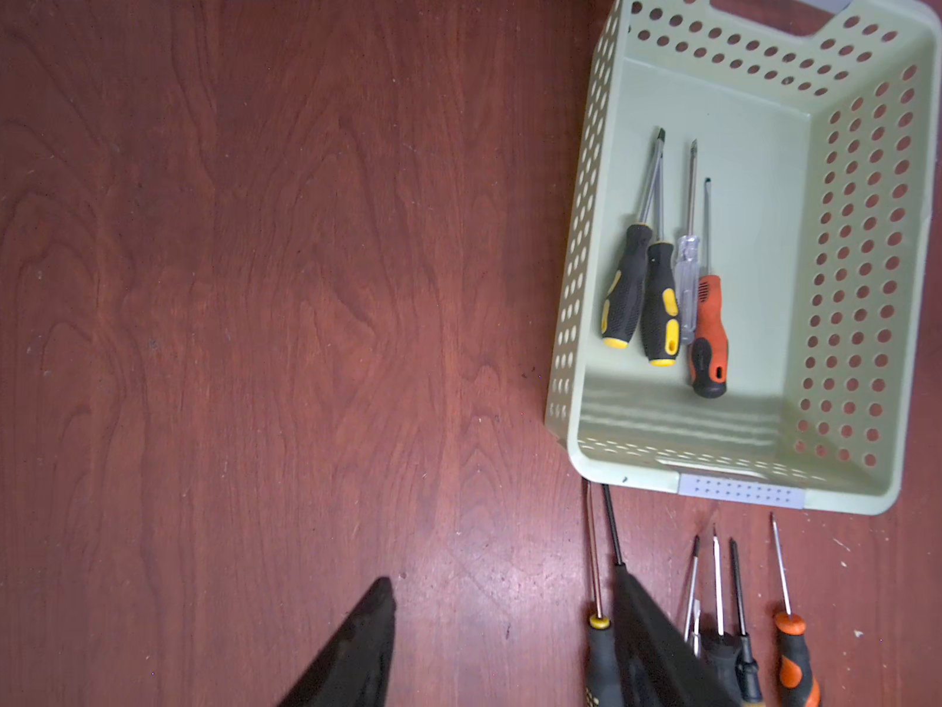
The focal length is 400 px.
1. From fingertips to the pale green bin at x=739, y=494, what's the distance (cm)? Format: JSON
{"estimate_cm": 18.0}
